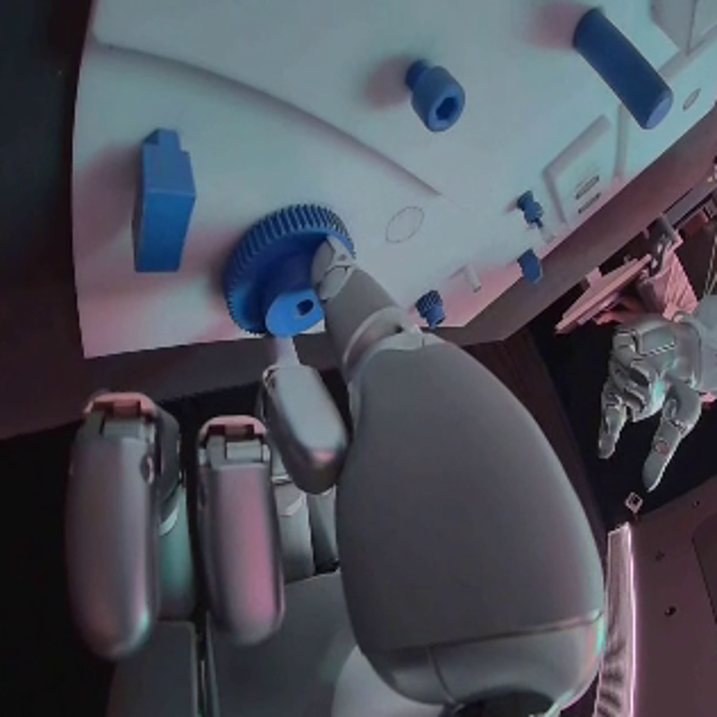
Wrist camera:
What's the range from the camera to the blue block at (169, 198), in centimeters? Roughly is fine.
6 centimeters.

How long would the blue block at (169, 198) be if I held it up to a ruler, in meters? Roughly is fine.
0.03 meters.

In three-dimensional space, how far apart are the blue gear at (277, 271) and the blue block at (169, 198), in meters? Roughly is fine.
0.06 meters.

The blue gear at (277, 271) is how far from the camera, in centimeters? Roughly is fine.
11 centimeters.

